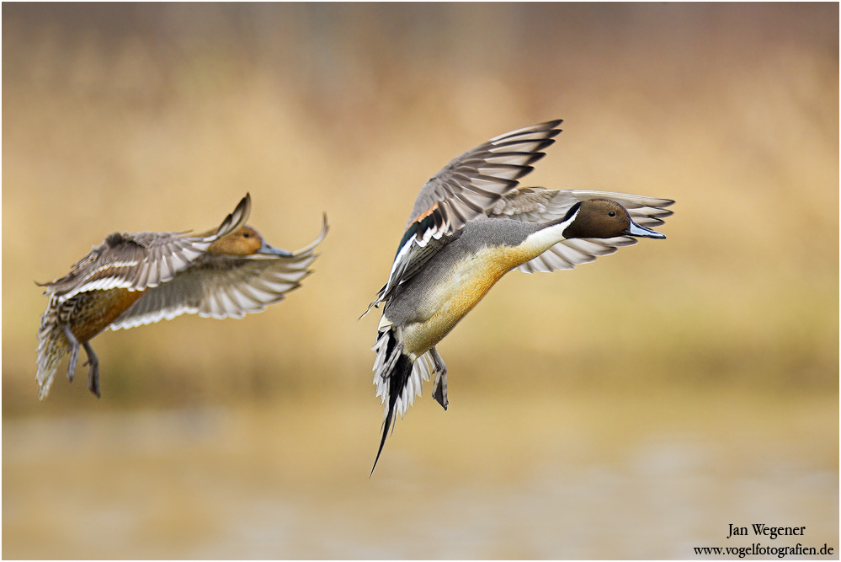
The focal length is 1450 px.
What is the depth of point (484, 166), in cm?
213.1
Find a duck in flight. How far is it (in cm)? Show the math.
Pixel: (484, 251)
Edges: (373, 350), (588, 190)
Apparent size = sqrt((588 - 373)**2 + (350 - 190)**2) = 268 px
Real size ~ 43.0 cm
Distance = focal length * real size / apparent size = 1450 * 43.0 / 268 = 232.6 cm
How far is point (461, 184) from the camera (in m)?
2.134
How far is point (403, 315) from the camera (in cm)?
232.7
